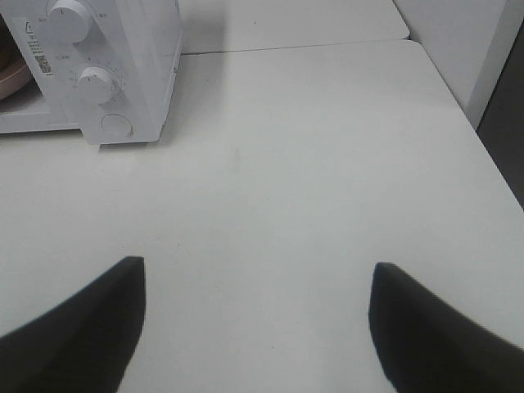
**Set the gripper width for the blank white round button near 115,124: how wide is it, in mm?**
36 millimeters

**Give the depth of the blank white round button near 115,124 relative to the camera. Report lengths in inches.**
20.0 inches

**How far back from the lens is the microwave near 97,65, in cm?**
45.0 centimeters

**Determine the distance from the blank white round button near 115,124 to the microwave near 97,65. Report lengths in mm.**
82 millimeters

